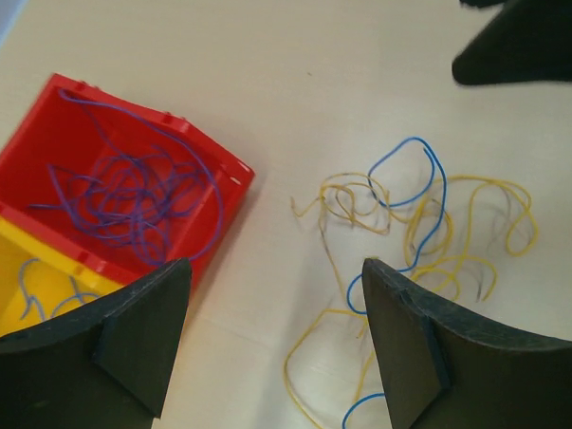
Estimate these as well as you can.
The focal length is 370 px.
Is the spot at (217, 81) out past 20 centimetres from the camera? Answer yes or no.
Yes
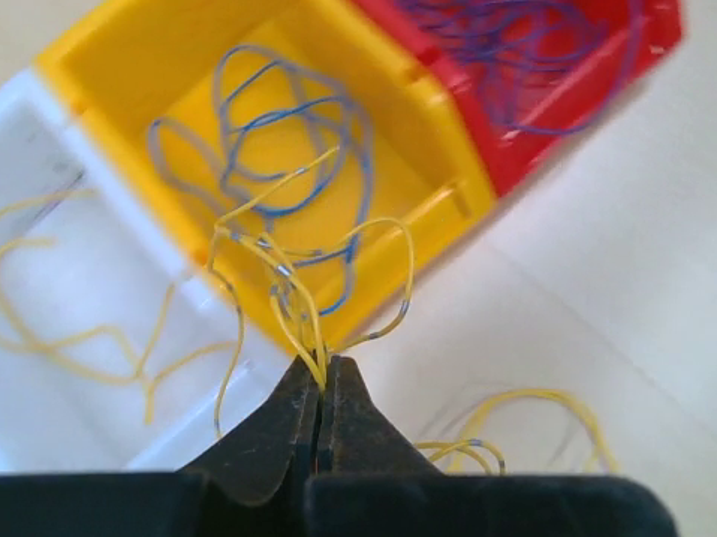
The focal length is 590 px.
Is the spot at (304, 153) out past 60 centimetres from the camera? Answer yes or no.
No
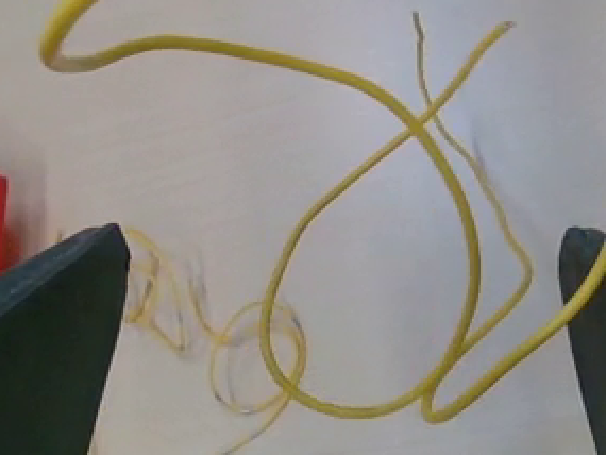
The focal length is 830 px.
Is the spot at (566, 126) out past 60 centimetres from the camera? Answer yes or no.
No
